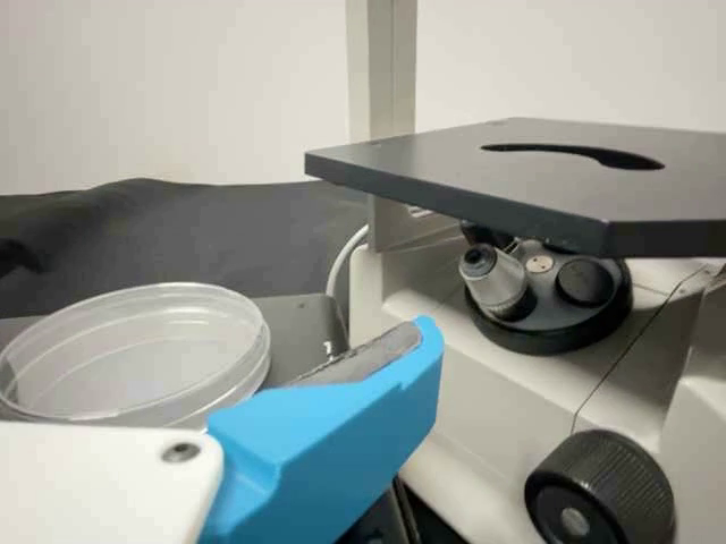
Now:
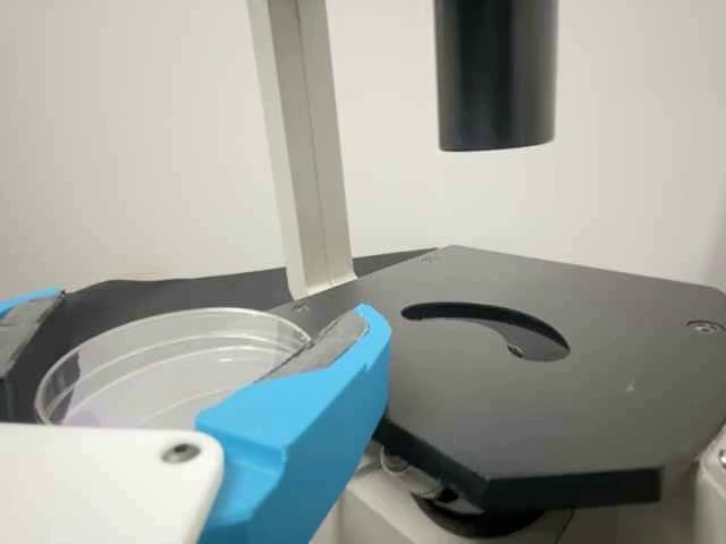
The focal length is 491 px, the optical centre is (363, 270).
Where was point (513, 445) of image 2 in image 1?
[625, 208]
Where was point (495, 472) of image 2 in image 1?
[612, 218]
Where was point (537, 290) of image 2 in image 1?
[617, 139]
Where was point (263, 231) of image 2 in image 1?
[295, 142]
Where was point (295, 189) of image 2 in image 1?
[368, 29]
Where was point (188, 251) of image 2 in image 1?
[219, 157]
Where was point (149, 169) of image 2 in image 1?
[183, 67]
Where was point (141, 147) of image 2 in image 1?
[175, 43]
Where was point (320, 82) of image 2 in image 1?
out of view
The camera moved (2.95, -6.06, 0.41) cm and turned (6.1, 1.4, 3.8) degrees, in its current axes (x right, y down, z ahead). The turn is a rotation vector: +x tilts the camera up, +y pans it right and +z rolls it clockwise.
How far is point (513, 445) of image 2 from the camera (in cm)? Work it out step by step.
Match in image 1: (625, 208)
Lens distortion: small
With the camera's turn undone = (625, 208) rotated by (-6.1, -1.4, -3.8) degrees = (605, 245)
Parallax in y = 245 - 445 = -200 px
Pixels from centre = 245 - 270 = -25 px
Depth = (focal length * move down - pixels from centre * move ahead) / parallax = (491 * (-6.06) - (-25) * 0.41) / (-200) = (-2975.46 - (-10.25)) / (-200) = -2965.21 / (-200) = 14.8 cm
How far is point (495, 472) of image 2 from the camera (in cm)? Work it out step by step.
Match in image 1: (612, 218)
Lens distortion: small
With the camera's turn undone = (612, 218) rotated by (-6.1, -1.4, -3.8) degrees = (593, 255)
Parallax in y = 255 - 472 = -217 px
Pixels from centre = 255 - 270 = -15 px
Depth = (focal length * move down - pixels from centre * move ahead) / parallax = (491 * (-6.06) - (-15) * 0.41) / (-217) = (-2975.46 - (-6.15)) / (-217) = -2969.31 / (-217) = 13.7 cm
